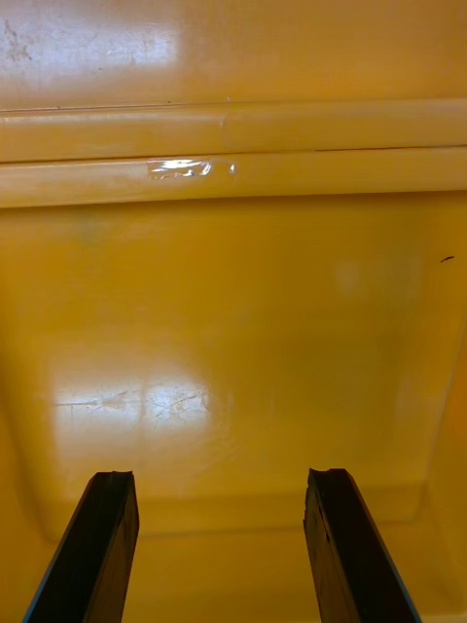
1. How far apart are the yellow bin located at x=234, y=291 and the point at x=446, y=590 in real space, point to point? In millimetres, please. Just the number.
256
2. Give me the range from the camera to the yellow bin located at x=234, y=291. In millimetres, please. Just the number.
223
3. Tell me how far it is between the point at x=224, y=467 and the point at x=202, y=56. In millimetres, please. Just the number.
255
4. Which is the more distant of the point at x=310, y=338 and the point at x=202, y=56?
point at x=310, y=338
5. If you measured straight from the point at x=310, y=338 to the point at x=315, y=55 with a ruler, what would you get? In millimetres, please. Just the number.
151
